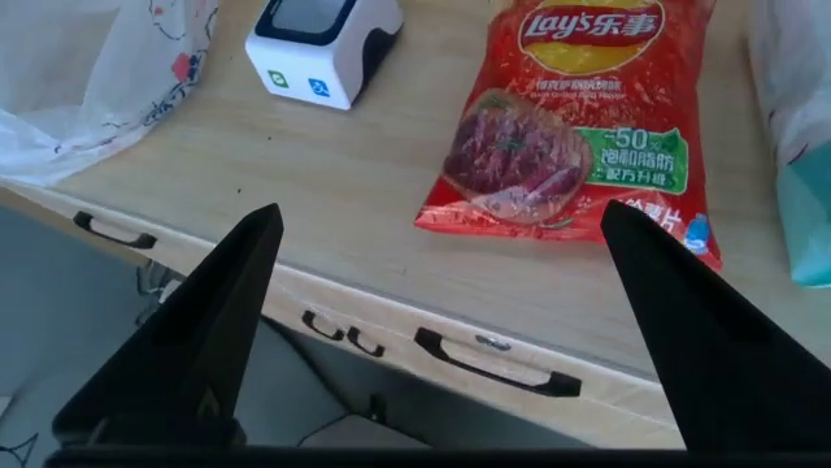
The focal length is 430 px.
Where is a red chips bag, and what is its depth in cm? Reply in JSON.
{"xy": [570, 117], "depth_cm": 24.9}
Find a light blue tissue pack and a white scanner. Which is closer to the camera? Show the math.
Light blue tissue pack: pixel (799, 143), depth ~ 23.5 cm
White scanner: pixel (325, 47), depth ~ 33.2 cm
Depths: 23.5 < 33.2
Closer to the camera: light blue tissue pack
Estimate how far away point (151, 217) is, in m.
0.384
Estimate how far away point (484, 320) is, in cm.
28.5
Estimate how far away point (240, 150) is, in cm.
39.1
